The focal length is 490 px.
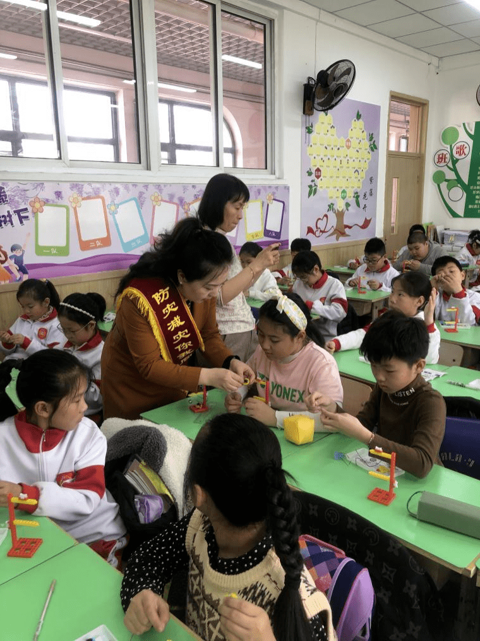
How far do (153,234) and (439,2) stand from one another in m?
3.74

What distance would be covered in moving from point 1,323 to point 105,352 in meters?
1.90

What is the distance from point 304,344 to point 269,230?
3.40 meters

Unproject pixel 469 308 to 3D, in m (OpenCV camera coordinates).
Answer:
(1.62, -0.08, 3.44)

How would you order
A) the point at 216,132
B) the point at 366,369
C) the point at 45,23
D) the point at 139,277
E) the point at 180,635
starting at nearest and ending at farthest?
the point at 180,635 < the point at 139,277 < the point at 366,369 < the point at 45,23 < the point at 216,132

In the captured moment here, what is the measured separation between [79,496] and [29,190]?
9.09 feet

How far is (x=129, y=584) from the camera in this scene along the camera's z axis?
39.9 inches

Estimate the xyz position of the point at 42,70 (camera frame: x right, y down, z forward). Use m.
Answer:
(-1.45, -1.83, 3.57)

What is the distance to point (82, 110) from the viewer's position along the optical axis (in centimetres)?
390

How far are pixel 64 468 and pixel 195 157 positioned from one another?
380cm

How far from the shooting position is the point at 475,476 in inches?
64.4

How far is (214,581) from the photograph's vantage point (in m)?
0.94

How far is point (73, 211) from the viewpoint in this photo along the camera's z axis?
3717 mm

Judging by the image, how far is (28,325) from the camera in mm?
3291

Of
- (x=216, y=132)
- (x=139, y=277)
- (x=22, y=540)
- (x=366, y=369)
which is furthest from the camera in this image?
(x=216, y=132)

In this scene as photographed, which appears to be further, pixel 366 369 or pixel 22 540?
pixel 366 369

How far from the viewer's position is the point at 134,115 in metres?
4.14

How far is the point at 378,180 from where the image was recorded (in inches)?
262

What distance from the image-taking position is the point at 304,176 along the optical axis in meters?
5.51

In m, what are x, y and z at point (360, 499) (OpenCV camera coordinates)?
(0.34, 0.50, 1.36)

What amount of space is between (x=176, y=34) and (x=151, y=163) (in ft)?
4.52

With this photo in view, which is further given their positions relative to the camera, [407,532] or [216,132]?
[216,132]

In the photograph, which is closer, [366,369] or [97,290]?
[366,369]
